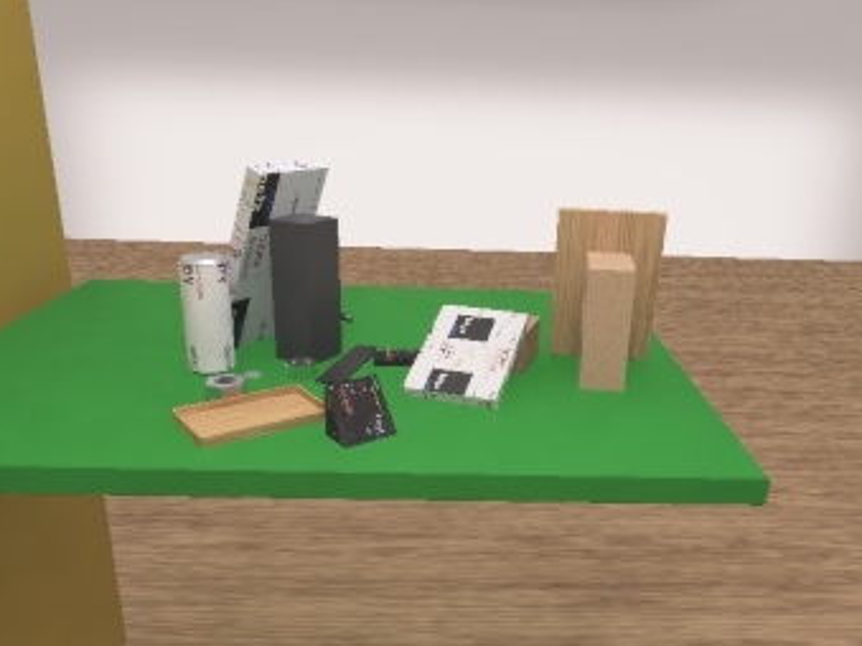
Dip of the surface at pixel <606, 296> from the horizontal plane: 90°
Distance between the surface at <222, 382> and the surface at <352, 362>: 6.6 inches
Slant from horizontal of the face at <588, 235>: 80°
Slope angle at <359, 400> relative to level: 53°
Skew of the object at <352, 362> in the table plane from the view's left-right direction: 75°
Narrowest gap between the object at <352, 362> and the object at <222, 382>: 3.1 inches
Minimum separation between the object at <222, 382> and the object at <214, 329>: 2.0 inches
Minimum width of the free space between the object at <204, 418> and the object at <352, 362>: 1.6 inches
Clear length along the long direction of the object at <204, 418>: 5.2 inches
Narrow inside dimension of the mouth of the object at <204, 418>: 3.2 inches
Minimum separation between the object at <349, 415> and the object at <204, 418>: 1.2 inches
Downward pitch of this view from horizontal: 16°
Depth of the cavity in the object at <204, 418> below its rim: 0.4 inches
